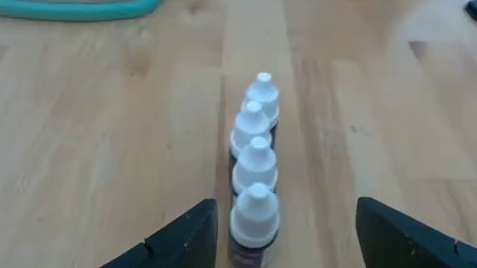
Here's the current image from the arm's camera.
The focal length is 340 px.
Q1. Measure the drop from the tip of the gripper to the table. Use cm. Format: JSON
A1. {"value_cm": 4.5}

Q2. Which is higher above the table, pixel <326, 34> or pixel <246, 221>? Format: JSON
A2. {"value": "pixel <246, 221>"}

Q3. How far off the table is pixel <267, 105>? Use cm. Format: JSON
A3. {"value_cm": 4.1}

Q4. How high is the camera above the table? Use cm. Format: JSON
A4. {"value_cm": 14.0}

